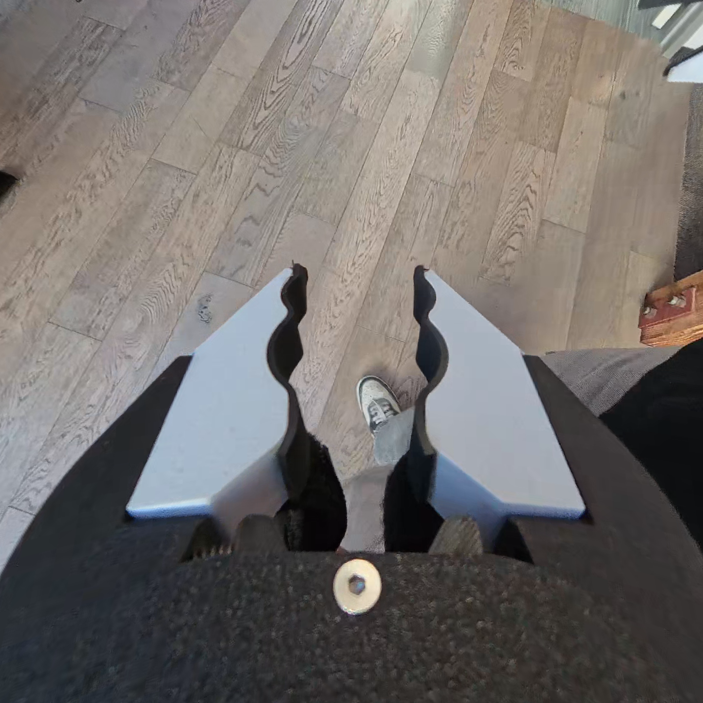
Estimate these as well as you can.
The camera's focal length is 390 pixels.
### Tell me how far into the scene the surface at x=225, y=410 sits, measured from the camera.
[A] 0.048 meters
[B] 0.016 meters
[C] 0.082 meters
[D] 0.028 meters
[C]

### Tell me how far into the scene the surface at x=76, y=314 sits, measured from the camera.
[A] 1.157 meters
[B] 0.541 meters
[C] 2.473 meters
[A]

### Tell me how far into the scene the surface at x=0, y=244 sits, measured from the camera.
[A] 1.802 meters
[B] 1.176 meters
[B]

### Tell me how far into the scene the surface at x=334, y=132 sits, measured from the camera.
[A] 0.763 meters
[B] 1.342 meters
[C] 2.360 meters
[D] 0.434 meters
[B]

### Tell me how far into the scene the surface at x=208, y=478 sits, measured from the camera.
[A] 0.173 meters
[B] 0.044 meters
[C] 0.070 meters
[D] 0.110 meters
[C]

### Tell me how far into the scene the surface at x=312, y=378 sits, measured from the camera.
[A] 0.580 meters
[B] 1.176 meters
[B]

